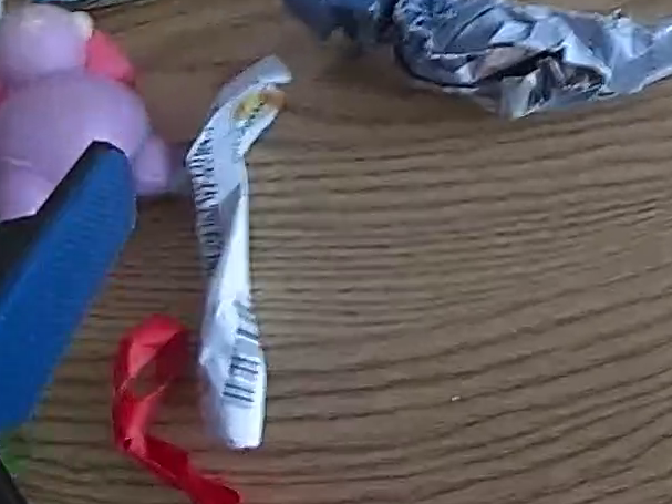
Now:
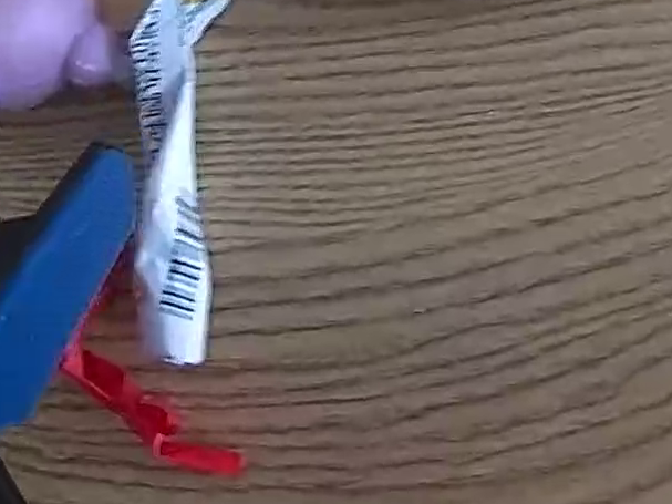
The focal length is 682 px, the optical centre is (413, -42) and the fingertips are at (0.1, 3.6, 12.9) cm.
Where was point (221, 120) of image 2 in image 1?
[272, 228]
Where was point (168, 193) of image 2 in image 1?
[228, 297]
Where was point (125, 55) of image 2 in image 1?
[182, 168]
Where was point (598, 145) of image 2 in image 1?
[617, 252]
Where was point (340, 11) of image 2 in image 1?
[380, 129]
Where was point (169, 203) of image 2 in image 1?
[229, 306]
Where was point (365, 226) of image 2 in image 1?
[407, 325]
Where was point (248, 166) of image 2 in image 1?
[298, 270]
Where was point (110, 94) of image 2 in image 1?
[165, 201]
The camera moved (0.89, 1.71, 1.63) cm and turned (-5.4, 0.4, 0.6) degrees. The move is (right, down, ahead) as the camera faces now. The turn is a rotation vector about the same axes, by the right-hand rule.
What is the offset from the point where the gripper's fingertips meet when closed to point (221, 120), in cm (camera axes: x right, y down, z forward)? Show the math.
Same point in image 1: (272, 228)
Lens distortion: significant, but it mostly cancels in the depth
Corrected for the turn = (272, 228) rotated by (5.4, -0.4, -0.6) degrees = (274, 158)
Shift in x = 274 − 221 = 53 px
Pixels from centre = 274 − 413 = -139 px
Depth = (focal length × move right − pixels from centre × move ahead) ÷ shift = (682 × 0.89 − (-139) × 1.63) ÷ 53 = (606.98 − (-226.57)) ÷ 53 = 833.55 ÷ 53 = 15.7 cm
Right of the camera ≈ -4.6 cm
Down from the camera ≈ 3.9 cm
From the fingertips = (right, down, depth) − fingertips = (-4.6, 3.9, 15.7) − (0.1, 3.6, 12.9) = (-4.7, 0.3, 2.8) cm
Would closing now pinch that exact spot? no
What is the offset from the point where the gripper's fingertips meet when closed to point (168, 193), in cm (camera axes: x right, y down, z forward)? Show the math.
Same point in image 1: (228, 297)
Lens distortion: significant, but it mostly cancels in the depth
Corrected for the turn = (228, 297) rotated by (5.4, -0.4, -0.6) degrees = (234, 223)
Shift in x = 234 − 168 = 66 px
Pixels from centre = 234 − 413 = -179 px
Depth = (focal length × move right − pixels from centre × move ahead) ÷ shift = (682 × 0.89 − (-179) × 1.63) ÷ 66 = (606.98 − (-291.77)) ÷ 66 = 898.75 ÷ 66 = 13.6 cm
Right of the camera ≈ -5.3 cm
Down from the camera ≈ 5.1 cm
From the fingertips = (right, down, depth) − fingertips = (-5.3, 5.1, 13.6) − (0.1, 3.6, 12.9) = (-5.4, 1.5, 0.7) cm
Would closing now pinch that exact spot? no
